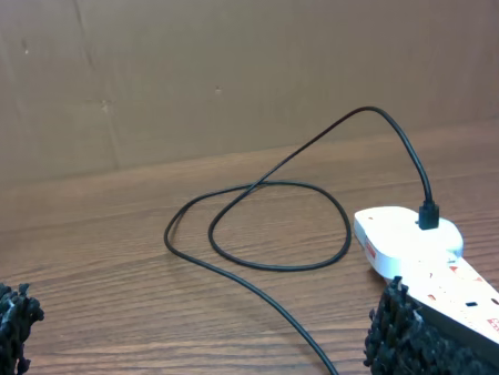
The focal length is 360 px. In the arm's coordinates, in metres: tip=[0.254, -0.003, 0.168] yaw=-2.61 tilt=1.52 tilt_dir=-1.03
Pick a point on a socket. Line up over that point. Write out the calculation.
Socket: pixel (417, 252)
Going straight down, the gripper lands: below the picture
Offset right in the picture ~ 0.149 m
Offset up in the picture ~ 0.155 m
Picture right, in the arm's axes = (cos(yaw), sin(yaw)) = (cos(-2.61), sin(-2.61)) = (-0.862, -0.507)
Picture up, in the arm's axes = (-sin(yaw), cos(yaw)) = (0.507, -0.862)
Move = offset right * picture right + offset up * picture up = 0.149 * (-0.862, -0.507) + 0.155 * (0.507, -0.862) = (-0.050, -0.209) m
Target = tip + move = (0.254, -0.003) + (-0.050, -0.209) = (0.204, -0.212) m
Distance to move = sqrt((-0.050)**2 + (-0.209)**2) = 0.215 m
Already lined up (within 0.02 m)? 0.215 >= 0.02, so no
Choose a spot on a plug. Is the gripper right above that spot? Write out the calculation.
Plug: pixel (428, 215)
Going straight down, the gripper lands: below the picture
Offset right in the picture ~ 0.164 m
Offset up in the picture ~ 0.172 m
Picture right, in the arm's axes = (cos(yaw), sin(yaw)) = (cos(-2.61), sin(-2.61)) = (-0.862, -0.507)
Picture up, in the arm's axes = (-sin(yaw), cos(yaw)) = (0.507, -0.862)
Move = offset right * picture right + offset up * picture up = 0.164 * (-0.862, -0.507) + 0.172 * (0.507, -0.862) = (-0.054, -0.231) m
Target = tip + move = (0.254, -0.003) + (-0.054, -0.231) = (0.200, -0.234) m
Distance to move = sqrt((-0.054)**2 + (-0.231)**2) = 0.237 m
Lined up (within 0.02 m)? 0.237 >= 0.02, so no
